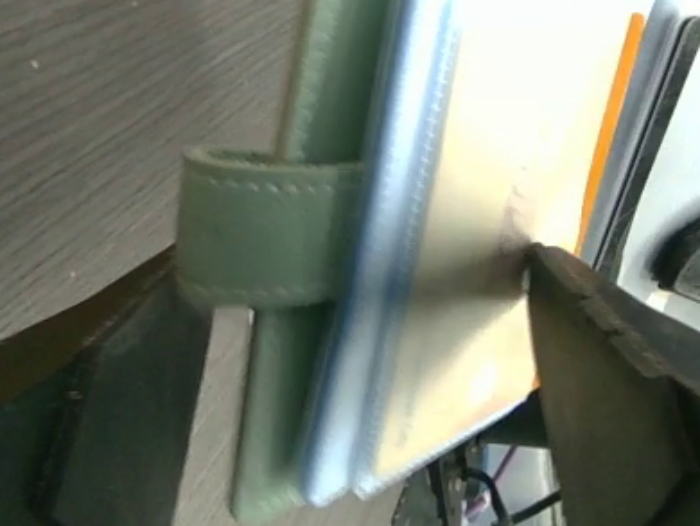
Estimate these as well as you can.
Quick one: is the green snap strap under 0.042 m wide? Answer: yes
Work out how far the green snap strap is from the camera's viewpoint. Measure in meters. Answer: 0.099
